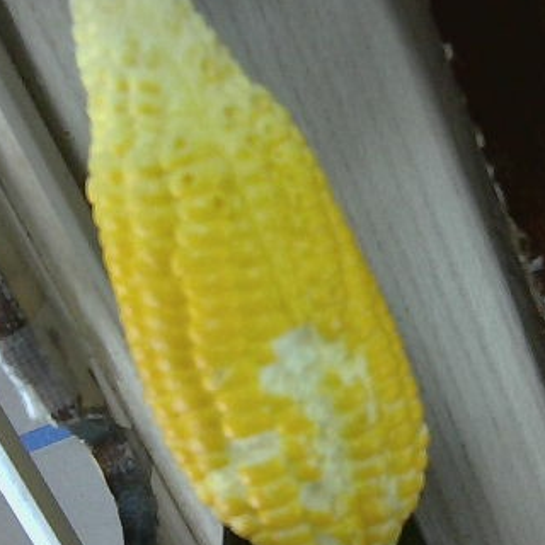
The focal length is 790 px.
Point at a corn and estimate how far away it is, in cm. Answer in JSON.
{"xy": [261, 331], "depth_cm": 12.0}
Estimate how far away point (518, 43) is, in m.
0.15
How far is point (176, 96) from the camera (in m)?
0.12
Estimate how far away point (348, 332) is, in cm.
12.4
